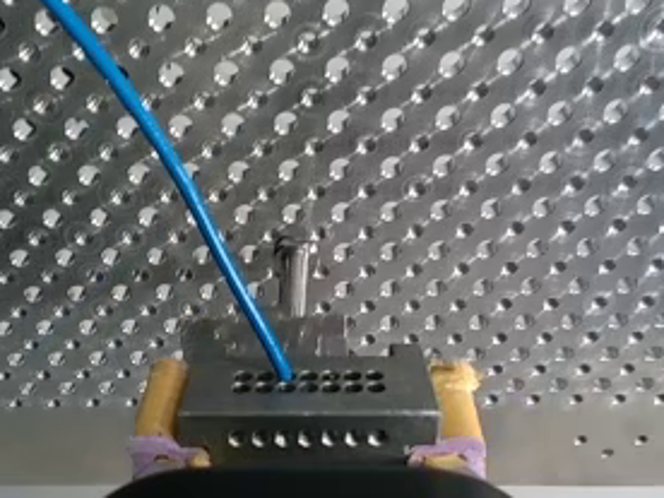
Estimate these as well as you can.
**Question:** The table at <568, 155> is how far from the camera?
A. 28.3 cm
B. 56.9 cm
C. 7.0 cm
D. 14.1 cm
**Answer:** A

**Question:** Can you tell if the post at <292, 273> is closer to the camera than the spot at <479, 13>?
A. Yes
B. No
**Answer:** B

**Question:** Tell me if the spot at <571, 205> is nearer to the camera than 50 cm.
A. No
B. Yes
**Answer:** B

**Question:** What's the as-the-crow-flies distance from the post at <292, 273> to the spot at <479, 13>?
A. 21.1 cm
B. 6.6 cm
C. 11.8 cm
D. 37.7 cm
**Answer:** C

